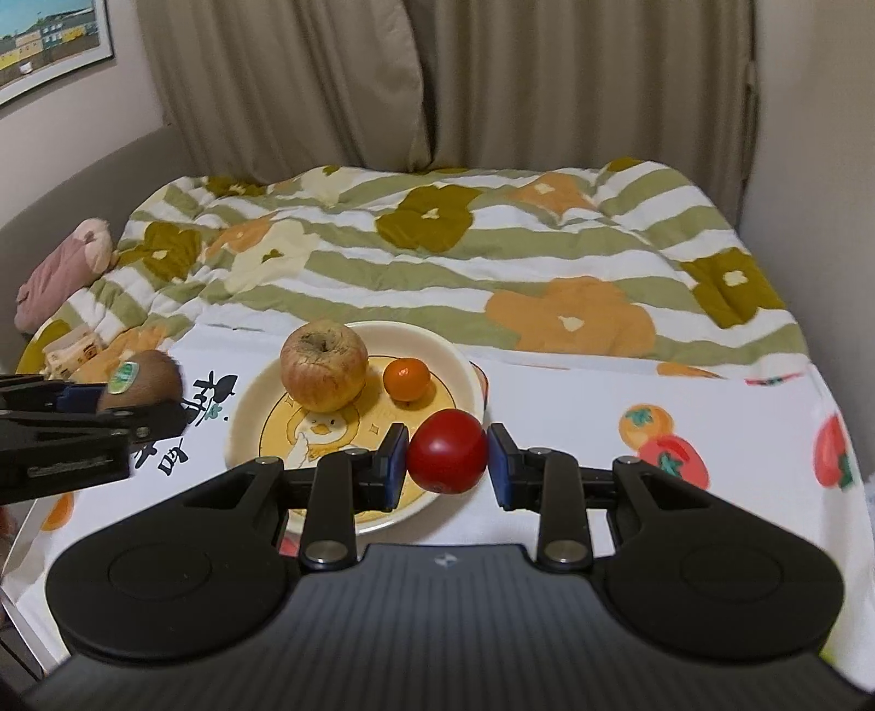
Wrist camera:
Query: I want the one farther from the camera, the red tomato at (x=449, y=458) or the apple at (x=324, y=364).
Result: The apple lies farther out.
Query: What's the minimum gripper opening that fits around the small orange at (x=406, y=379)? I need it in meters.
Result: Looks like 0.037 meters.
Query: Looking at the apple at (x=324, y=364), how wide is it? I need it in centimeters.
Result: Something like 6.7 centimeters.
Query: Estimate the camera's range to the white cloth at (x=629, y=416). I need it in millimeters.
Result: Depth: 291 millimeters.
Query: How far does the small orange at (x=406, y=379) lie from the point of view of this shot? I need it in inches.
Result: Roughly 12.0 inches from the viewpoint.
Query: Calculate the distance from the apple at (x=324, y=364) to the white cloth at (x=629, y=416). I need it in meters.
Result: Estimated: 0.234 meters.
